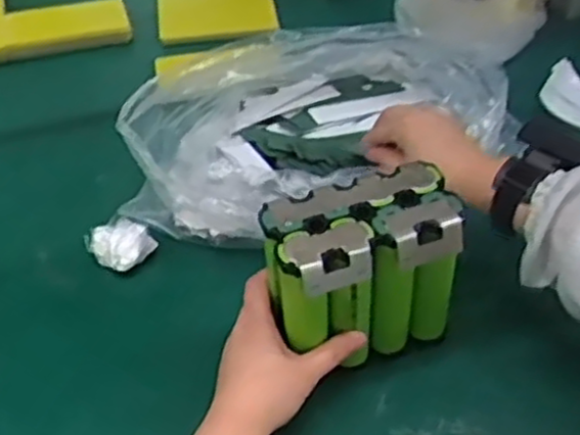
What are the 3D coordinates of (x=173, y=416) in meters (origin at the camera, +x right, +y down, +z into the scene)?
(-0.089, 0.152, 0.605)

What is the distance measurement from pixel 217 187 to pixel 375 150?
5.91 inches

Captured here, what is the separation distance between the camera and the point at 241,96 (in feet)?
2.642

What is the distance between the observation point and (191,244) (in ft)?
2.394

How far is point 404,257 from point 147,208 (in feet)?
0.976

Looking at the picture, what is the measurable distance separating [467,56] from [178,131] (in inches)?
12.69

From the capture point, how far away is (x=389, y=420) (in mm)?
592

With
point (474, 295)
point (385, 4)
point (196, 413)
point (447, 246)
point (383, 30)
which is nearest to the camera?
point (447, 246)

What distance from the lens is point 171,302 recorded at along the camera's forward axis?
697 mm

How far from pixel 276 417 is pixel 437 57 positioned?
0.449m

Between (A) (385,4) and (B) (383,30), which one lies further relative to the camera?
(A) (385,4)

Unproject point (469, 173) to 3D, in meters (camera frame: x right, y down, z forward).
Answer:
(0.152, -0.038, 0.668)

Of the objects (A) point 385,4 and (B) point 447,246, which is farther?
(A) point 385,4

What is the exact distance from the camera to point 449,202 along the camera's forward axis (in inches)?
22.36

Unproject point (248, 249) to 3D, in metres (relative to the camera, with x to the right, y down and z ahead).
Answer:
(-0.037, 0.029, 0.709)

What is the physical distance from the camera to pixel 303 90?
85.6 centimetres

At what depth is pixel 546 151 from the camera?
64.0cm

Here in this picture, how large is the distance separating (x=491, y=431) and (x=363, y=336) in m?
0.122

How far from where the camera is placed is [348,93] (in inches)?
33.68

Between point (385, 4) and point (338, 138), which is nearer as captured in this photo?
point (338, 138)

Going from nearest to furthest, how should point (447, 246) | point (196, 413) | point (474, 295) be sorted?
point (447, 246) < point (196, 413) < point (474, 295)

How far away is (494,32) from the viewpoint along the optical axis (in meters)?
0.935

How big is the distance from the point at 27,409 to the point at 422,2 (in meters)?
0.656
